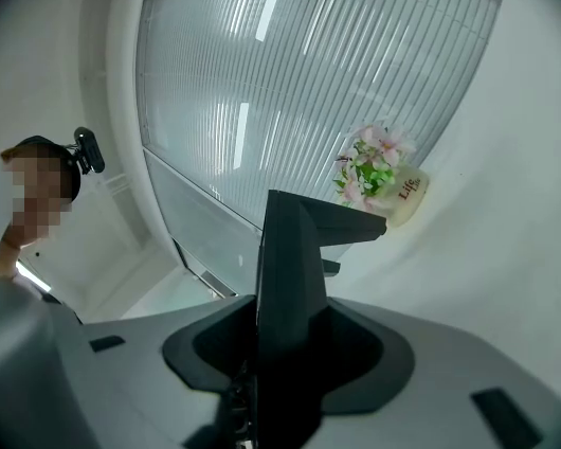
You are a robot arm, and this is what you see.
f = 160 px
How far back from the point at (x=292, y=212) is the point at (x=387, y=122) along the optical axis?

0.175 metres

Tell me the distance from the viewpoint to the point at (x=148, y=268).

2.300 metres

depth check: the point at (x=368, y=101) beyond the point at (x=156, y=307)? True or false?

false

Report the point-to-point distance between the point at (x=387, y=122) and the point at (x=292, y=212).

0.383 metres

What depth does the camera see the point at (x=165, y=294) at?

2.134 metres

